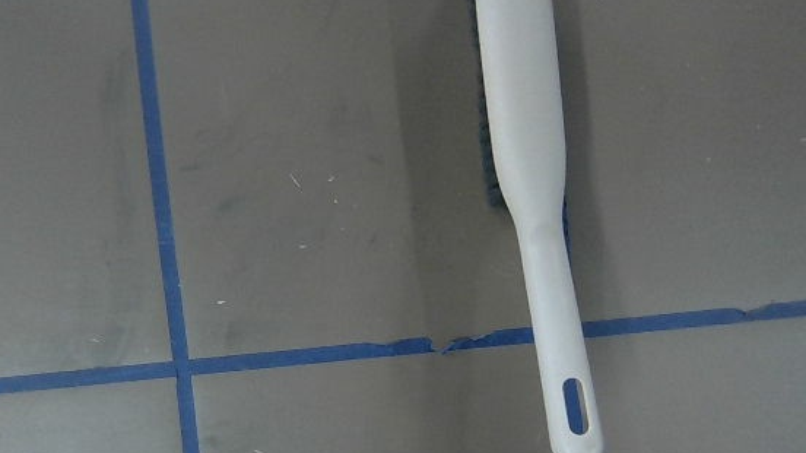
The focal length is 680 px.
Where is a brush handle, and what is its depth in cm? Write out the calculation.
Pixel: (551, 294)
Edges: (536, 348), (584, 339)
Apparent span = √((584 − 536)² + (348 − 339)²) = 49 px
Physical span ≈ 2.4 cm
Depth = focal length × physical span / apparent span = 680 × 2.4 / 49 = 33.3 cm
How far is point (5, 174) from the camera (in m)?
0.404
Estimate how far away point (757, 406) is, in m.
0.419
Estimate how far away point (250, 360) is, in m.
0.415
